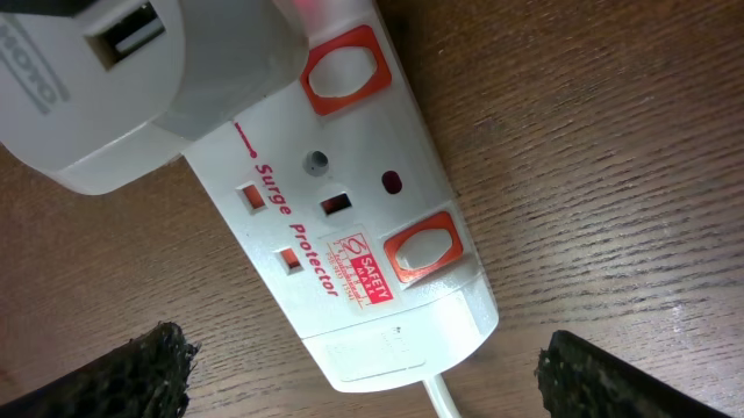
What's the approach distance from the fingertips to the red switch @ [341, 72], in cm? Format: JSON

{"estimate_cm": 3}

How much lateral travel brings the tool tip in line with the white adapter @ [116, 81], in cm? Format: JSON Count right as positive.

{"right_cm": -4}

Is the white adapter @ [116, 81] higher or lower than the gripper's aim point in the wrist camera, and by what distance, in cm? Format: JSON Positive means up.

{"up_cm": 6}

